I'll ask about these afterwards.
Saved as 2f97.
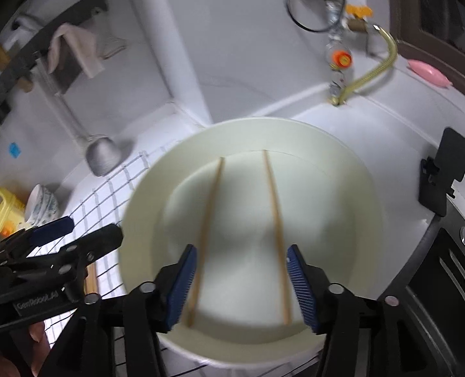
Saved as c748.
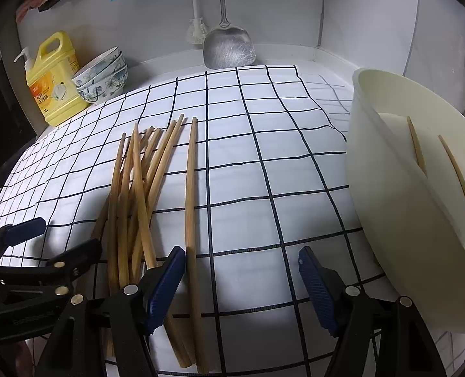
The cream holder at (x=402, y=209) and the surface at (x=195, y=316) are 12.5 cm apart.
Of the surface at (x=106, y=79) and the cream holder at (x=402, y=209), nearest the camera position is the cream holder at (x=402, y=209).
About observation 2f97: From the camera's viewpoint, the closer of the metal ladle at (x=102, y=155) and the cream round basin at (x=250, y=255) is the cream round basin.
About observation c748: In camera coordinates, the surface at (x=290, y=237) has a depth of 12.5 cm.
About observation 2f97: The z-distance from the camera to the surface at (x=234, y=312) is 17.6 cm.
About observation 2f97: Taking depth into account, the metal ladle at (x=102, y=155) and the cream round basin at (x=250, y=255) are 40.5 cm apart.
